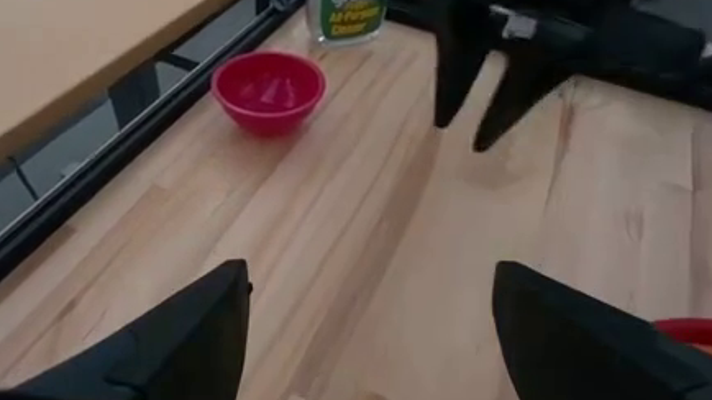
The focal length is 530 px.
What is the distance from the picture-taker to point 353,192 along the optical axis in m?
0.530

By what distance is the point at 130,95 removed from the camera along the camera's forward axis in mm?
605

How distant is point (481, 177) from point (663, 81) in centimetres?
32.3

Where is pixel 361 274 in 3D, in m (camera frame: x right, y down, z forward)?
(0.004, 0.065, 0.463)

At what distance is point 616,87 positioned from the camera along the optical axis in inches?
27.87

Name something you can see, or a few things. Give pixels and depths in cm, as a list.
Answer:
- black frame rail [53,192]: 47.3 cm

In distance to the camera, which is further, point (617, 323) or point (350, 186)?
point (350, 186)

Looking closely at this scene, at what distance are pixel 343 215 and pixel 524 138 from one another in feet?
0.805

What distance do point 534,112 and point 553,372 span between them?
0.610 metres

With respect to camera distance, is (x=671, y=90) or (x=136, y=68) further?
(x=671, y=90)

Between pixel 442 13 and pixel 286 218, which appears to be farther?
pixel 286 218

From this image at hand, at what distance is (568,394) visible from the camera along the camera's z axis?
0.268ft

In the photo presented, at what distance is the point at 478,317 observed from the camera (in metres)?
0.444

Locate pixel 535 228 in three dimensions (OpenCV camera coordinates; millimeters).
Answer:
(173, 28, 520)

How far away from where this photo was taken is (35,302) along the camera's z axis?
16.25 inches

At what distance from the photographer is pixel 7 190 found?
1.614ft

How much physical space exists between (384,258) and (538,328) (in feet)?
1.273

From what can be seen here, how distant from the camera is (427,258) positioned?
18.94 inches
